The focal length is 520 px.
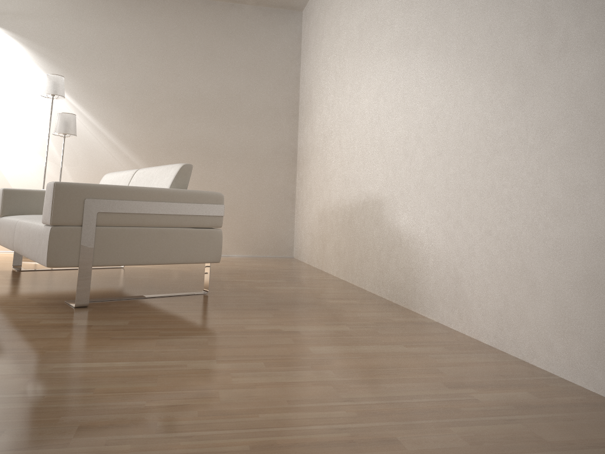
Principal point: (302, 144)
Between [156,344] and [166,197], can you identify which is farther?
[166,197]

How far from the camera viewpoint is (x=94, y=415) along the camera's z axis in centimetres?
117

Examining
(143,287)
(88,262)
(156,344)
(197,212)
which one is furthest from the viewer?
(143,287)

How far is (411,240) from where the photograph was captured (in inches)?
107

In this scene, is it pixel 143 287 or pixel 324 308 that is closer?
pixel 324 308

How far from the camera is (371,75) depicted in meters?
3.50

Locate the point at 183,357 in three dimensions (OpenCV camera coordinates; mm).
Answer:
(-380, 682, 1651)

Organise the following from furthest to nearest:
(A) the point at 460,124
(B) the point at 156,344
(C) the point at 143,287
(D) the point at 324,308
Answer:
1. (C) the point at 143,287
2. (D) the point at 324,308
3. (A) the point at 460,124
4. (B) the point at 156,344

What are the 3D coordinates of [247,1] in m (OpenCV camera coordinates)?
(-0.62, -1.59, 5.78)

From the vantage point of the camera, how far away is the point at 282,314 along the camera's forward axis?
2.43 m

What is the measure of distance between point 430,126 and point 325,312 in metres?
1.05

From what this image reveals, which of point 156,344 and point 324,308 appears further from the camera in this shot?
point 324,308

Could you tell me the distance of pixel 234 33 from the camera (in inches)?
228

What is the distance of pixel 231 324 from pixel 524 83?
1.50 meters

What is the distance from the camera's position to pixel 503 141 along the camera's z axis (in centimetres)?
196

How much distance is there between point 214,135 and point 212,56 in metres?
0.88

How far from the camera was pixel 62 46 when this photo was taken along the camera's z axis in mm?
5385

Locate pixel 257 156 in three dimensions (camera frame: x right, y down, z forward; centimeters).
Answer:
(-50, 14, 568)

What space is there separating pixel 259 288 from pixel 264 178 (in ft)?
8.21

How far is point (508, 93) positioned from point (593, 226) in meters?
0.63

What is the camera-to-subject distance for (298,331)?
6.81 feet

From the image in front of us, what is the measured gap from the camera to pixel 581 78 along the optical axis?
159cm

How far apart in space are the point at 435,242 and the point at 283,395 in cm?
131
